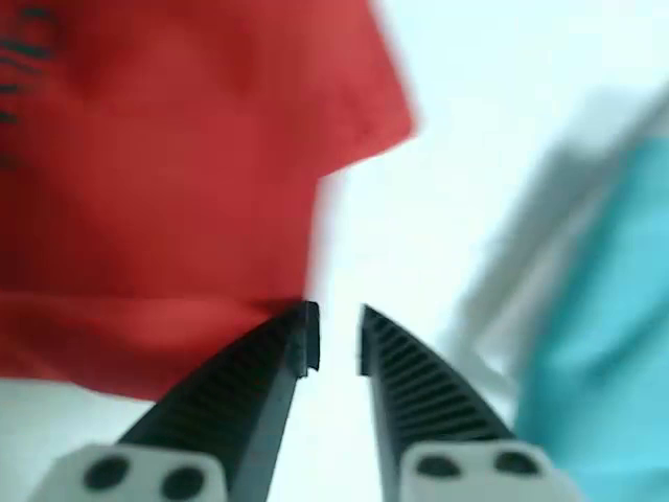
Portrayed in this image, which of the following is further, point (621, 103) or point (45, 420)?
point (45, 420)

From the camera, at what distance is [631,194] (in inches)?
5.38

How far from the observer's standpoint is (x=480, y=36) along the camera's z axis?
0.148 metres

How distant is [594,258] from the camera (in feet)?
0.461

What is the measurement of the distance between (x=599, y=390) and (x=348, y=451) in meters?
0.101

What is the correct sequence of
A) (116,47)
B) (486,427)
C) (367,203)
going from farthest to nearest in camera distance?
(367,203)
(116,47)
(486,427)

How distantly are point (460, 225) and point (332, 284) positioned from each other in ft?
0.166

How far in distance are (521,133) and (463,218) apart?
0.109ft

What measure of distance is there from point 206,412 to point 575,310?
0.109 meters

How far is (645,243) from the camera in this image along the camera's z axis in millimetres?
138

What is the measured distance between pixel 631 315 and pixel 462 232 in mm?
57

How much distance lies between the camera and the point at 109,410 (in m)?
0.188

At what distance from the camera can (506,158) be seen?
0.524 feet

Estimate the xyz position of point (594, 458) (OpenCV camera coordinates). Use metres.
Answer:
(0.075, 0.063, 0.143)

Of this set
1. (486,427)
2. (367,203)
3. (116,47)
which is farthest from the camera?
(367,203)

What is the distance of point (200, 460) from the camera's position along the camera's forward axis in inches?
2.88

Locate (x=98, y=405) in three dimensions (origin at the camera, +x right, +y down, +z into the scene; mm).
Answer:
(-98, 61, 187)

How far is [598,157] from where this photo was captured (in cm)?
16.0

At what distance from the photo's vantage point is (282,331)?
0.399ft

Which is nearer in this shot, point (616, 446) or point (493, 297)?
point (616, 446)

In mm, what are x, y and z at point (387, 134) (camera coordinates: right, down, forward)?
(14, -38, 154)

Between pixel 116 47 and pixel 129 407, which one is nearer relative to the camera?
pixel 116 47
